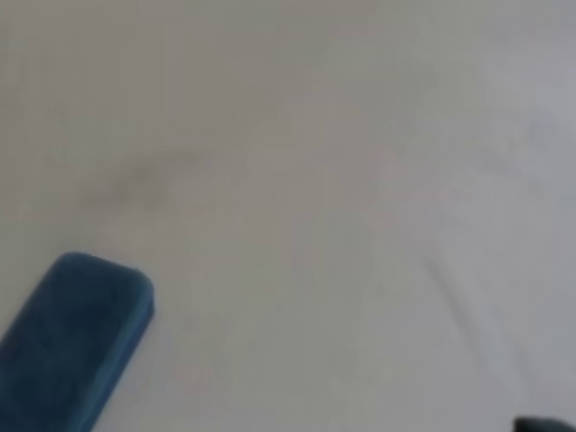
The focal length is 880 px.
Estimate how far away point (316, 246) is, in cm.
46.0
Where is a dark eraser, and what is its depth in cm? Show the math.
Position in the image: (51, 369)
Opposite edges: (2, 336), (109, 395)
Span in pixels = √((109 − 2)² + (395 − 336)²) = 122 px
Real span ≈ 5.9 cm
Depth = focal length × real span ÷ span in pixels = 880 × 5.9 ÷ 122 = 42.6 cm
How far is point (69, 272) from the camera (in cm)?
43.6
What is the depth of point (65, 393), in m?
0.396
